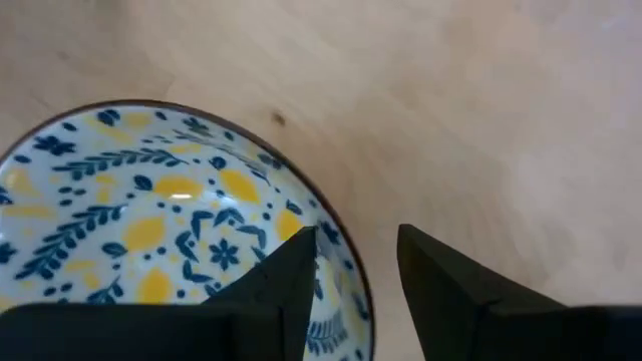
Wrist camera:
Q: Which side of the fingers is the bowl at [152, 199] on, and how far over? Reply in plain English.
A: 0.083 meters to the left.
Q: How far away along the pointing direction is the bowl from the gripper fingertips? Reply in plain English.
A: 0.030 meters.
